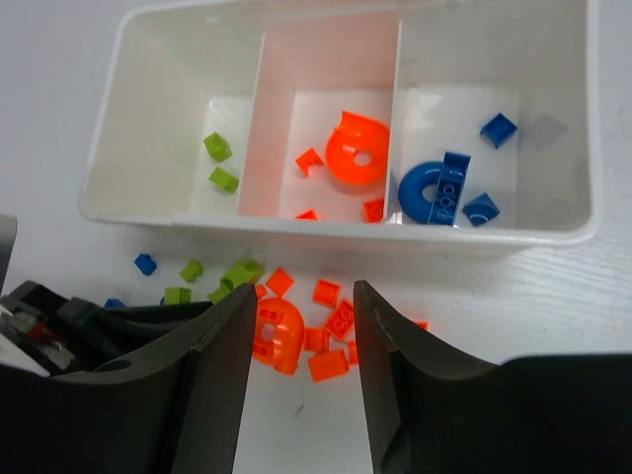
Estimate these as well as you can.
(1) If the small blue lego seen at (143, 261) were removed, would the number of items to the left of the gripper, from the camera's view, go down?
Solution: Yes.
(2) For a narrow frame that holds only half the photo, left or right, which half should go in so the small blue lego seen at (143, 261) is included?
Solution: Left.
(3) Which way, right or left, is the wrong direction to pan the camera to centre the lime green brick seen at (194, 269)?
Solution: Right.
